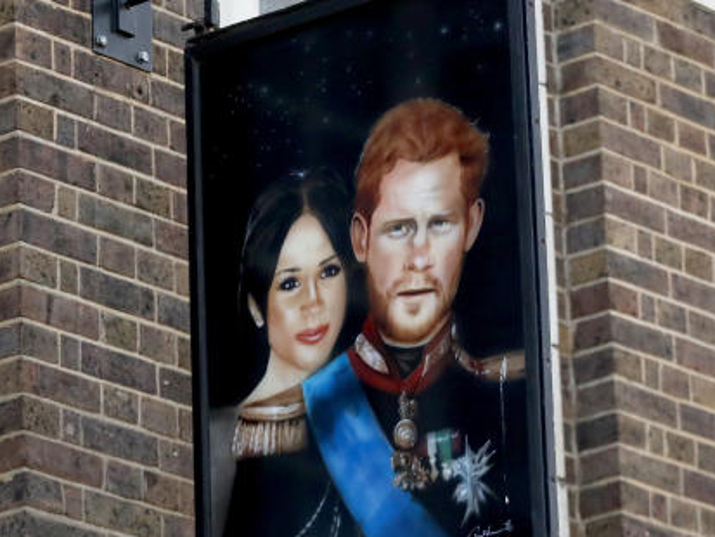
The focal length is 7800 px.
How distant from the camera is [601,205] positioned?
23547 millimetres

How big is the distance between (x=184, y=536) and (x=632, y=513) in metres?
2.86

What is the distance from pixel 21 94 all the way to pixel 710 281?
4363mm

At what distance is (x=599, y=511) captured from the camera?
2300cm

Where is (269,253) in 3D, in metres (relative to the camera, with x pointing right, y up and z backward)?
(-0.22, 0.04, -19.60)

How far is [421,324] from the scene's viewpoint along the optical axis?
18.9m

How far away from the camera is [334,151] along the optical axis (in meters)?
19.6

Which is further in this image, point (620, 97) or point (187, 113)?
point (620, 97)

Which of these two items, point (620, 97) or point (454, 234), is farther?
point (620, 97)

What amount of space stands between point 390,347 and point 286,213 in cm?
78

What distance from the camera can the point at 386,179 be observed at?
63.2ft

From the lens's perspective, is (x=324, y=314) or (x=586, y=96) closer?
(x=324, y=314)

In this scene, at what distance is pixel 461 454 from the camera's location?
18.6 metres

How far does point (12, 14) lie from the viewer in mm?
20418

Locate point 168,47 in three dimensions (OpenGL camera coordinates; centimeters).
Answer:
(-52, 60, -2131)

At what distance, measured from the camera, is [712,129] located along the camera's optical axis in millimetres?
24590

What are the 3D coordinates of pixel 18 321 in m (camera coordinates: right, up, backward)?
(-0.86, -0.13, -19.82)

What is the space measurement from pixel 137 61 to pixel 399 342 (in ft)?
7.66

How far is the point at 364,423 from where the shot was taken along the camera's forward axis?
18.9 m

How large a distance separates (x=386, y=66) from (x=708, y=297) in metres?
4.69

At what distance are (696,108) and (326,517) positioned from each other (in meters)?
5.80
